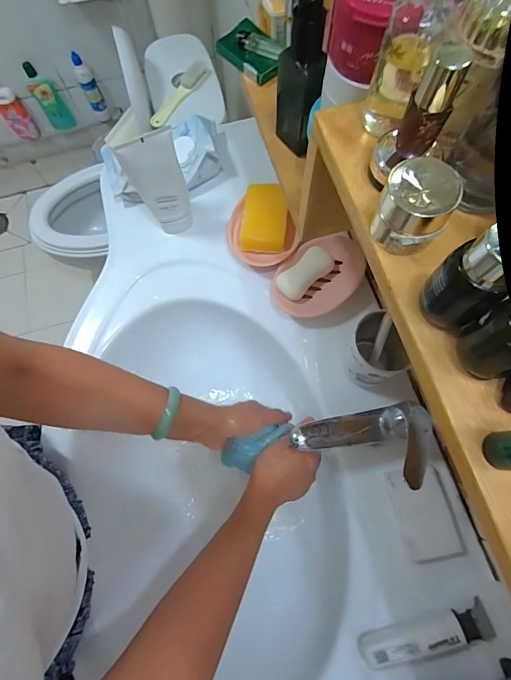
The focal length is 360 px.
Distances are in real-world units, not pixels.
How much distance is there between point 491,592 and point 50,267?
5.939 feet

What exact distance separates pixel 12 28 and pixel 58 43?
126 mm

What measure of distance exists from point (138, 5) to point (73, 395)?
1.278 meters

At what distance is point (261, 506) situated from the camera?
16.71 inches

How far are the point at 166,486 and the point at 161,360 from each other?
197 mm

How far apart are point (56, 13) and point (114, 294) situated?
109.8cm

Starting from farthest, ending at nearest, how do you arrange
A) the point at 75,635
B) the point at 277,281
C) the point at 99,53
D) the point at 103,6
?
the point at 99,53, the point at 103,6, the point at 277,281, the point at 75,635

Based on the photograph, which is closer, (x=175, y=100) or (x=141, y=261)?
(x=141, y=261)

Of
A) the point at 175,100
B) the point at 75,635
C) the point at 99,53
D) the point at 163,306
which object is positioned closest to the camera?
the point at 75,635

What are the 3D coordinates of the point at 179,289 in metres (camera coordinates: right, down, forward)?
(-0.124, -0.082, 0.591)

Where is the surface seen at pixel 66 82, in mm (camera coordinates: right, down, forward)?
(-675, -924, 1293)

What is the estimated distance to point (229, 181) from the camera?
0.636 metres

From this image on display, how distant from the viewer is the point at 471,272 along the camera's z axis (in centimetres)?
17.1

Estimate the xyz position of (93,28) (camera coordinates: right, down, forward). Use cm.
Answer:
(-51.1, -98.5, 114.2)

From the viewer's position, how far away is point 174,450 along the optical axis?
1.823 feet

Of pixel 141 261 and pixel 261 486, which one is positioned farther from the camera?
pixel 141 261

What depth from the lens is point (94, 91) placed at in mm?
1341

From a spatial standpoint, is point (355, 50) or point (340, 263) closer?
point (355, 50)

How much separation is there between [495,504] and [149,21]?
1.518 meters

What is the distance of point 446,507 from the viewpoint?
45.5 centimetres

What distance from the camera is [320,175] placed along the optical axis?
0.997 feet

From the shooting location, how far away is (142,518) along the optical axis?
0.509 m

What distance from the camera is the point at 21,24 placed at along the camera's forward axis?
3.643 ft
